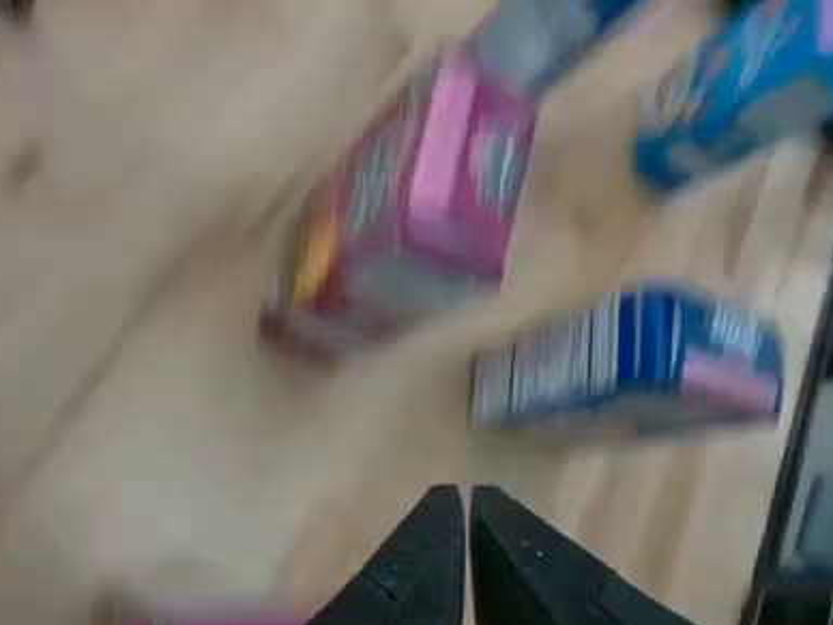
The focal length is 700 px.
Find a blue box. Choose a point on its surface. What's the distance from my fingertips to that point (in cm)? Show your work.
Where the fingertips would meet: pixel (468, 515), depth ~ 11.0 cm
Blue box: pixel (662, 364), depth ~ 25.3 cm
Forward = object depth - fingertip depth = 25.3 - 11.0 = 14.3 cm
Right of the fingertips ~ 8.4 cm
Down from the fingertips ~ -3.0 cm
Total distance = sqrt(forward**2 + right**2 + down**2) = sqrt(14.3**2 + 8.4**2 + (-3.0)**2) = 16.9 cm
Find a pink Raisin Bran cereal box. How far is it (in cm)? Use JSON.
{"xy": [404, 237], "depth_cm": 20.6}
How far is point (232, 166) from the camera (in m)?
0.308
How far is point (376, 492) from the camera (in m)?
0.316
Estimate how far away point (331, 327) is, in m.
0.272
